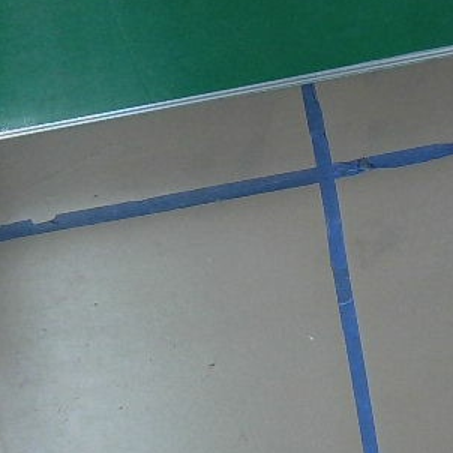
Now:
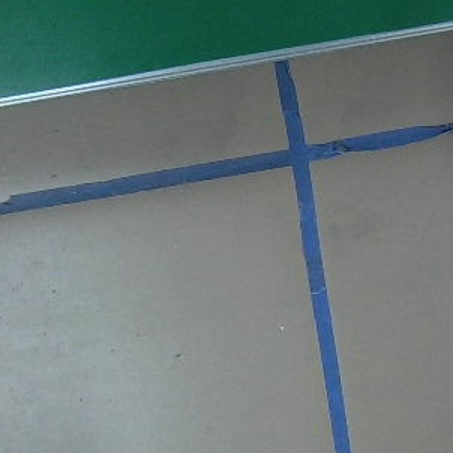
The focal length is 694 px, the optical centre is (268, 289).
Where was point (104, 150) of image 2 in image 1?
[142, 171]
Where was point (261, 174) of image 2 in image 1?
[290, 192]
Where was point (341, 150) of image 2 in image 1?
[365, 167]
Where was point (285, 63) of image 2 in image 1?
[312, 87]
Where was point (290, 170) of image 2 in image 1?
[317, 187]
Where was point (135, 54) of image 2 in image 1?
[173, 80]
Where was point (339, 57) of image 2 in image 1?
[362, 81]
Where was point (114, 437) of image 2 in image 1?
[152, 444]
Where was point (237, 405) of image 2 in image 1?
[269, 413]
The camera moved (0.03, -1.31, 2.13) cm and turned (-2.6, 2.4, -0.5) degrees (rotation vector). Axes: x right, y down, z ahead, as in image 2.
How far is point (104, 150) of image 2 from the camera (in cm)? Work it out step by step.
In image 1: (142, 171)
Lens distortion: small
Without the rotation = (142, 171) rotated by (2.6, -2.4, 0.5) degrees = (112, 136)
Shift in y = 136 − 150 = -14 px
Pixels from centre = 136 − 289 = -153 px
Depth = (focal length × move down − pixels from centre × move ahead) ÷ shift = (694 × (-1.31) − (-153) × 2.13) ÷ (-14) = (-909.14 − (-325.89)) ÷ (-14) = -583.25 ÷ (-14) = 41.7 cm
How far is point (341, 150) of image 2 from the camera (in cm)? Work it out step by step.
In image 1: (365, 167)
Lens distortion: small
Without the rotation = (365, 167) rotated by (2.6, -2.4, 0.5) degrees = (337, 136)
Shift in y = 136 − 150 = -14 px
Pixels from centre = 136 − 289 = -153 px
Depth = (focal length × move down − pixels from centre × move ahead) ÷ shift = (694 × (-1.31) − (-153) × 2.13) ÷ (-14) = (-909.14 − (-325.89)) ÷ (-14) = -583.25 ÷ (-14) = 41.7 cm
